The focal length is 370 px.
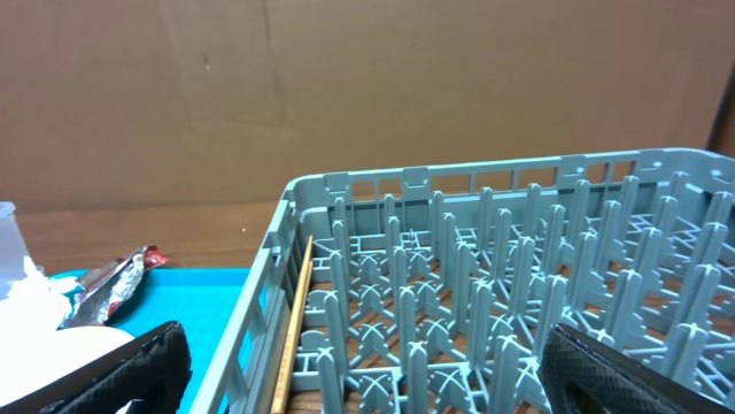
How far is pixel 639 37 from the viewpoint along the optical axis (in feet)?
1.65

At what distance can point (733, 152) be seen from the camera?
1.814 feet

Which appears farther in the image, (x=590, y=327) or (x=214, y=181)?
(x=214, y=181)

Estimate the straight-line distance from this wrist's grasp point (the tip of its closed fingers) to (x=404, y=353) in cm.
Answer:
18.9

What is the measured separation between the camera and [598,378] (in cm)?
7.3

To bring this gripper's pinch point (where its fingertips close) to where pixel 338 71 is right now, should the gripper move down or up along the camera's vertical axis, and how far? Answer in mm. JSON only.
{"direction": "up", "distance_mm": 229}

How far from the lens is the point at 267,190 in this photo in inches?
24.78

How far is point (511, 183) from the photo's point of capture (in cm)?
44.2

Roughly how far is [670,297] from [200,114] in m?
0.63

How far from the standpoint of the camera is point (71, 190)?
2.122 feet

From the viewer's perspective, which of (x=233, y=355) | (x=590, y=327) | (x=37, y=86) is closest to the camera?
(x=233, y=355)

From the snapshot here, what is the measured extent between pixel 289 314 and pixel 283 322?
21 millimetres

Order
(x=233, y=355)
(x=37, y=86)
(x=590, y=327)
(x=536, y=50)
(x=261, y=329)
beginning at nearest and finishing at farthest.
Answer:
(x=233, y=355), (x=261, y=329), (x=590, y=327), (x=536, y=50), (x=37, y=86)

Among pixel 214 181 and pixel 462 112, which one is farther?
pixel 214 181

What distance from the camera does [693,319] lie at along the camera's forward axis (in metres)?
0.29

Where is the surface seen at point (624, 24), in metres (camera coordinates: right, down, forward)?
(0.351, -0.244, 0.498)

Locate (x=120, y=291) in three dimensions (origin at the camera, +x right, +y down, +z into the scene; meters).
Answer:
(-0.247, 0.087, 0.374)

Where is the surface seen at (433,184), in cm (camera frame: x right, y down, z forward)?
(8.3, -2.5, 44.7)

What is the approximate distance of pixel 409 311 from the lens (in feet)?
0.82

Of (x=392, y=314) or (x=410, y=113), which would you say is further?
(x=410, y=113)

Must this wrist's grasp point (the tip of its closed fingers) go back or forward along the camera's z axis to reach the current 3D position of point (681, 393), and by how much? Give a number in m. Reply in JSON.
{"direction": "back", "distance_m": 0.035}

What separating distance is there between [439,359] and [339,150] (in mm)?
377

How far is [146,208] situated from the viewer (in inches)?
25.35

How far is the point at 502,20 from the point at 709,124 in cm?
35.4

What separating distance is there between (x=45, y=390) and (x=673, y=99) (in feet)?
2.35

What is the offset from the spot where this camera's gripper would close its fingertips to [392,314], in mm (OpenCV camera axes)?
(26, 65, 247)

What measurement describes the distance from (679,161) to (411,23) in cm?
36.9
